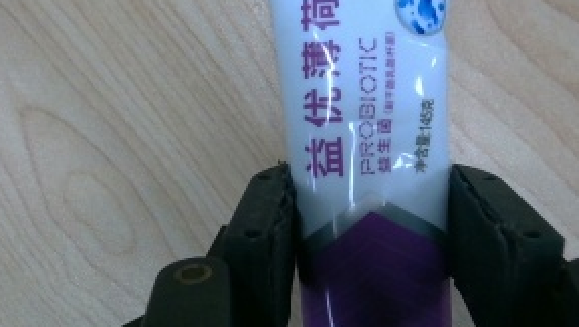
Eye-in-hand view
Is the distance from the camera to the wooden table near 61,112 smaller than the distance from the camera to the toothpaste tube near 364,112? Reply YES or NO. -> NO
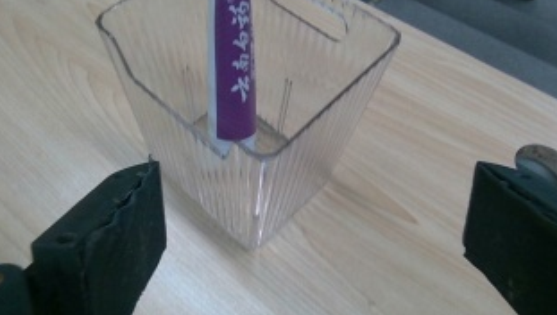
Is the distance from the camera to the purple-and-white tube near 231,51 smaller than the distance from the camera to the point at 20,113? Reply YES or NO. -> YES
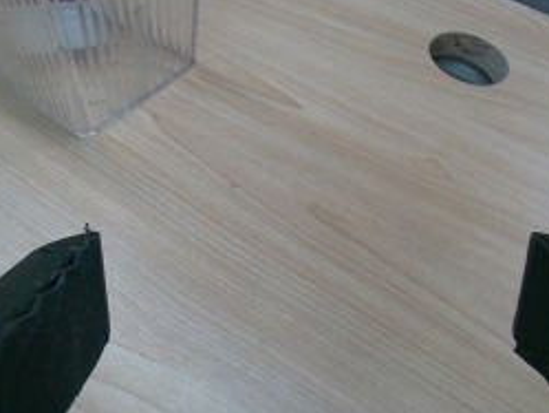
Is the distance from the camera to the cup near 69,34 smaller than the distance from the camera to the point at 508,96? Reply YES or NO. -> YES
